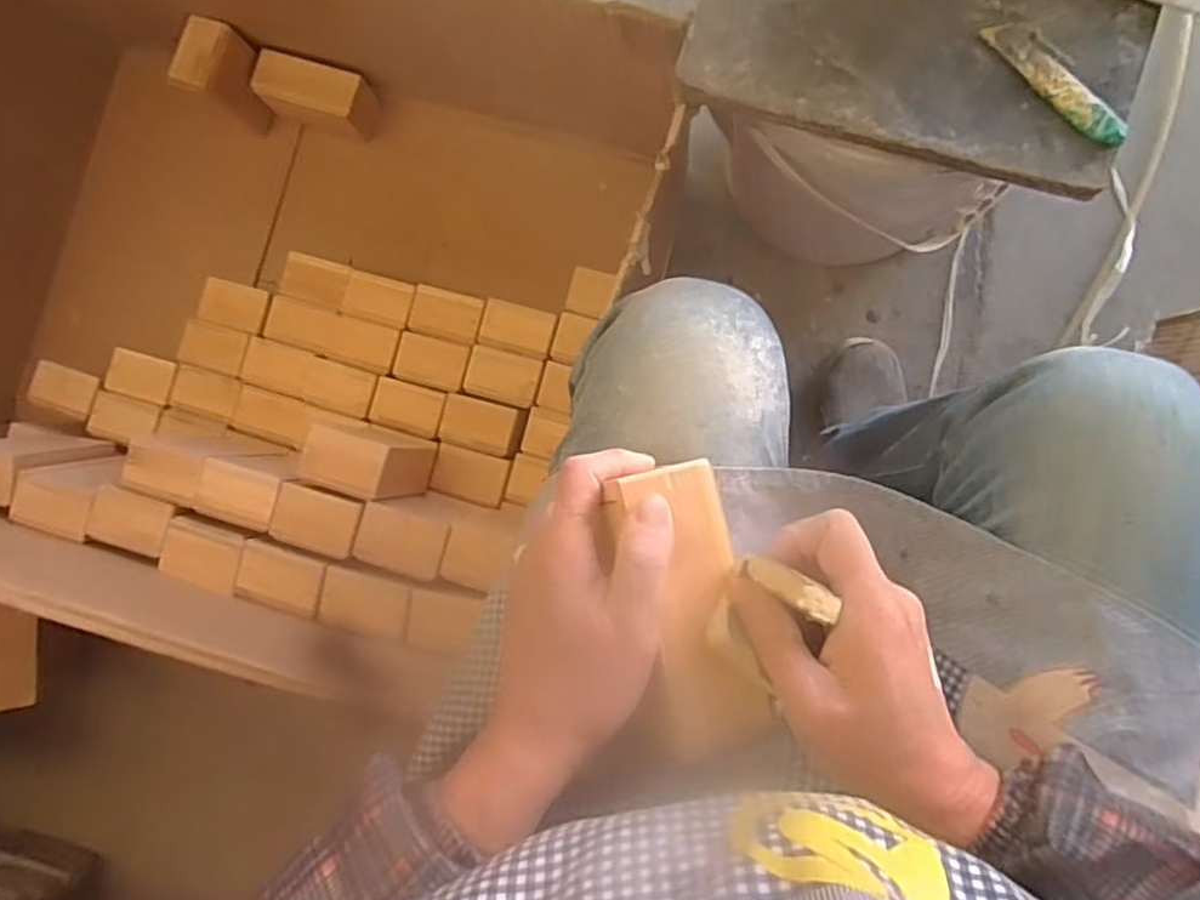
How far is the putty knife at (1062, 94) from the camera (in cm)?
44.6
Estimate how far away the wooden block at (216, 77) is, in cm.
84.2
